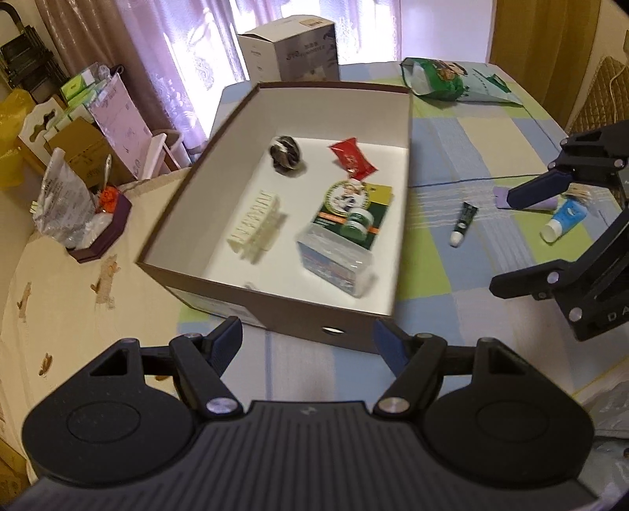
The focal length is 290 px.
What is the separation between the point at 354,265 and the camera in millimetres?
295

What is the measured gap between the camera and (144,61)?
1.149m

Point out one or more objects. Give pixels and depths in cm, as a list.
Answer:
- brown box (275, 303): 23.0 cm

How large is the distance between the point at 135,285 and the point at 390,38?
5.330ft

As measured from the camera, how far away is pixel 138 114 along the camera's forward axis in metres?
1.126

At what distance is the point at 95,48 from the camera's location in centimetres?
102.3

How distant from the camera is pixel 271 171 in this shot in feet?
1.511

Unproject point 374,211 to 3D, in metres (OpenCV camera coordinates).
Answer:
(0.090, -0.053, 0.388)

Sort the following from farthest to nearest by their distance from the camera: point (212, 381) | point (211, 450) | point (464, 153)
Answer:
point (464, 153) → point (212, 381) → point (211, 450)

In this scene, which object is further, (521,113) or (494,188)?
(521,113)

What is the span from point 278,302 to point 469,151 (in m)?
0.426

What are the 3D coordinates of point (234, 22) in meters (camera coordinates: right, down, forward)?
(-0.368, -1.126, 1.093)

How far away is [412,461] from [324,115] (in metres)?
0.478

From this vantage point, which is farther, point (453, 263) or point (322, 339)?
point (453, 263)

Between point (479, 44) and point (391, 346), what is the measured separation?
0.973 metres

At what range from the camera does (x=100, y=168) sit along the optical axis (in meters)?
0.889

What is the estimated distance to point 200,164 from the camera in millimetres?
333

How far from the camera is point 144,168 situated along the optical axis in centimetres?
109.9
